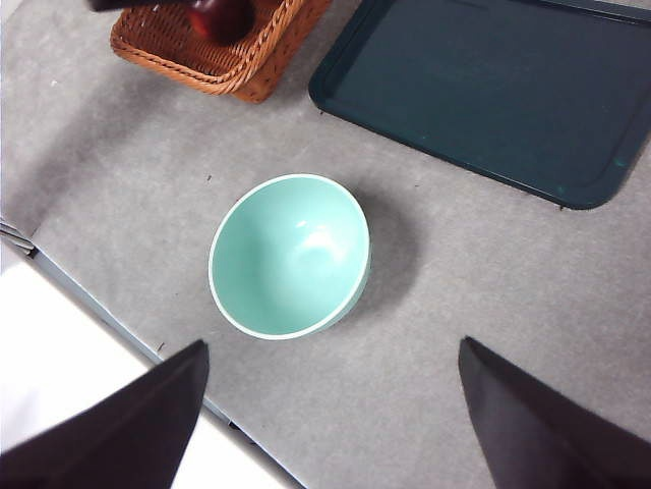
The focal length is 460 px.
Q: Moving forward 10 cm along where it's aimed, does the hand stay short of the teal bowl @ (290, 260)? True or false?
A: True.
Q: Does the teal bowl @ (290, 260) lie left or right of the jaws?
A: Left.
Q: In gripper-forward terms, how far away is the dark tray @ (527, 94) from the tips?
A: ~10 in.
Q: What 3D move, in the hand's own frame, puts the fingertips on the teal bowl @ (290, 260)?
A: Left: 1 in, down: 3 in and forward: 9 in.
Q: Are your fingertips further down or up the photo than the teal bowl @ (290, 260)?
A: Down.
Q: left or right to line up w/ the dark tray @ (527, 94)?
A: Right.
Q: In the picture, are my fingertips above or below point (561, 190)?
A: Below.
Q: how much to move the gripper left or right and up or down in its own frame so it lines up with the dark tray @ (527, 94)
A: Right: 6 in and up: 2 in.
